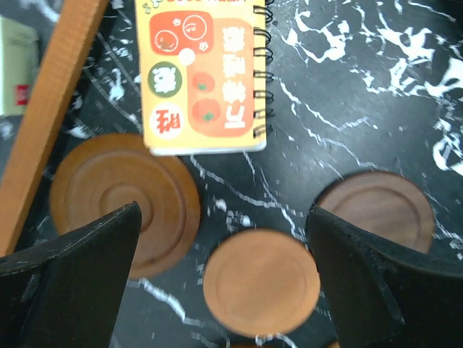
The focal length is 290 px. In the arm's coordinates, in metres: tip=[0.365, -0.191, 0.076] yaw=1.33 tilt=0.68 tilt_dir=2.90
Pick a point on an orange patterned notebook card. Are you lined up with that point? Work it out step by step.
Orange patterned notebook card: at (203, 51)
Where the gripper would land if it went straight down: (224, 186)
Gap right in the image ≈ -0.013 m
Gap up in the image ≈ 0.091 m
Image right, in the arm's axes = (cos(yaw), sin(yaw)) = (cos(1.33), sin(1.33)) = (0.238, 0.971)
Image up, in the arm's axes = (-sin(yaw), cos(yaw)) = (-0.971, 0.238)
Move = gap right × image right + gap up × image up = -0.013 × (0.238, 0.971) + 0.091 × (-0.971, 0.238) = (-0.091, 0.009) m
Goal = tip + move = (0.365, -0.191) + (-0.091, 0.009) = (0.274, -0.182) m
Length of the move = √((-0.091)² + 0.009²) = 0.091 m
Lined up (within 0.02 m)? 0.091 ≥ 0.02, so no
